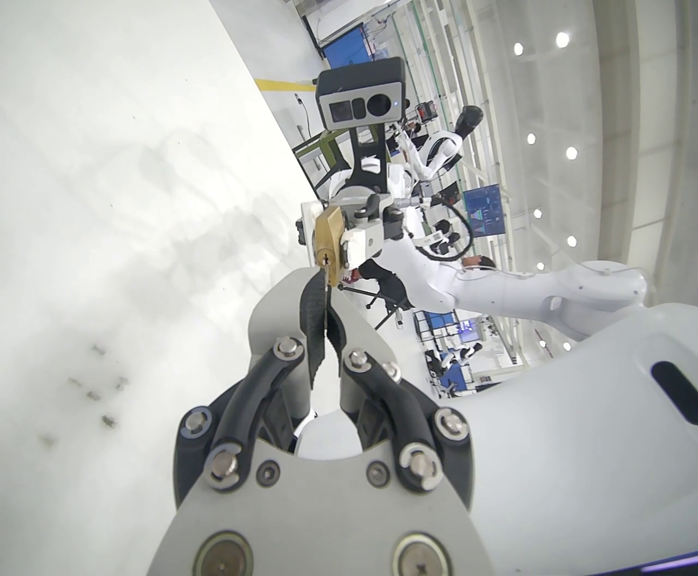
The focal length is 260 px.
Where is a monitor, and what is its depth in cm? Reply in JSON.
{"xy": [482, 211], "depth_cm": 498.5}
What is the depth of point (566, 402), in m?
0.277
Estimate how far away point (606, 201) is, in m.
3.646
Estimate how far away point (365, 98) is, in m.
0.204
